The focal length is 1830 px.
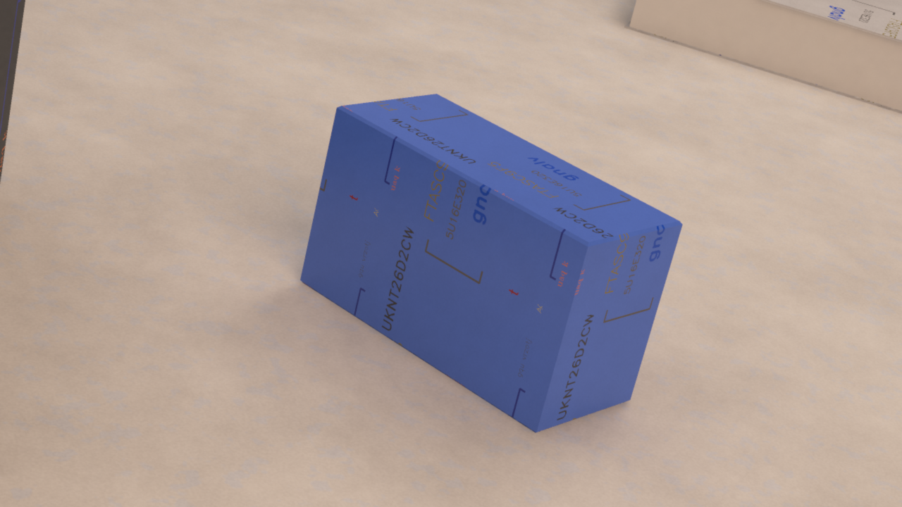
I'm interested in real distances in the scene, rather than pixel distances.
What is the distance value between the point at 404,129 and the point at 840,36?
39.1 cm

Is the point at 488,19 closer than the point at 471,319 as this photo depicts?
No

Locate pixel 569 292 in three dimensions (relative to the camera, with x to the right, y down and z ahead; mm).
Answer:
(30, 10, 458)

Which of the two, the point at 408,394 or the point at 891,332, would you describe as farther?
the point at 891,332

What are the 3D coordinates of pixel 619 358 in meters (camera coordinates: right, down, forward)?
(0.045, 0.028, 0.487)

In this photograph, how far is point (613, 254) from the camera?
1.515ft

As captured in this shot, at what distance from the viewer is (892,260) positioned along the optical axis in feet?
2.141

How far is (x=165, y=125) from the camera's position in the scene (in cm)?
61.4

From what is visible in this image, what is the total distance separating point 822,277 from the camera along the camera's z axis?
62.2 cm

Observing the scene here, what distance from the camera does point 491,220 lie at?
1.547 feet

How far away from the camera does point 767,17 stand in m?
0.841

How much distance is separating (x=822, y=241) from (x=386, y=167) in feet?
0.726

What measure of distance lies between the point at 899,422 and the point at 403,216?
0.520 ft

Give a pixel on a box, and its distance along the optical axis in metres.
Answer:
(488, 257), 0.474 metres

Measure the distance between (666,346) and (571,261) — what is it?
96 millimetres

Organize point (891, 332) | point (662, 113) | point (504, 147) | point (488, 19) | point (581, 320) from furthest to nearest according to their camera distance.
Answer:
point (488, 19)
point (662, 113)
point (891, 332)
point (504, 147)
point (581, 320)

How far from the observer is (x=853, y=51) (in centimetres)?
83.3

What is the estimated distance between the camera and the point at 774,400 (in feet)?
1.719
